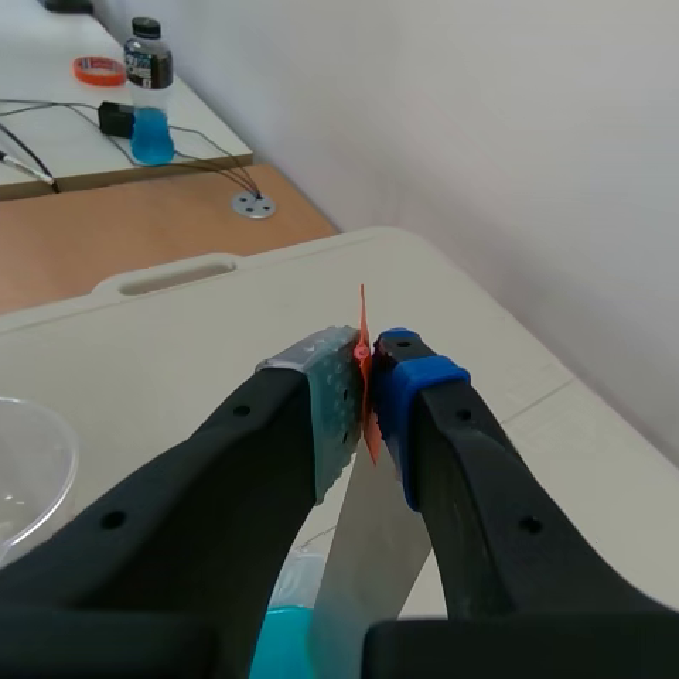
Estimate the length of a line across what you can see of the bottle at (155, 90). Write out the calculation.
Real size ≈ 6.0 cm
Edges: (131, 92), (171, 89)
Size in pixels = sqrt((171 - 131)^2 + (92 - 89)^2) = 40 px
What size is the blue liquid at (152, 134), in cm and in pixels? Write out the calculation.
Real size ≈ 9.0 cm
Edges: (152, 108), (152, 164)
Size in pixels = 164 - 108 = 56 px
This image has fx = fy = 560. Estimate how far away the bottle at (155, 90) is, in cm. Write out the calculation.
Distance from the camera = focal length * real size / size in pixels = 560 * 6.0 / 40 = 84.0 cm
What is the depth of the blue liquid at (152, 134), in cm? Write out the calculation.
Distance from the camera = focal length * real size / size in pixels = 560 * 9.0 / 56 = 90.0 cm
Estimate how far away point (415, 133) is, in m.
0.767
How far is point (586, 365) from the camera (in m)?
0.697
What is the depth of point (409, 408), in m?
0.102
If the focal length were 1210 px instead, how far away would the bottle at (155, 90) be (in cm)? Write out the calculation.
Distance from the camera = focal length * real size / size in pixels = 1210 * 6.0 / 40 = 181.5 cm
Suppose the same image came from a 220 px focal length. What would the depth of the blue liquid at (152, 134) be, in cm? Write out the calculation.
Distance from the camera = focal length * real size / size in pixels = 220 * 9.0 / 56 = 35.4 cm
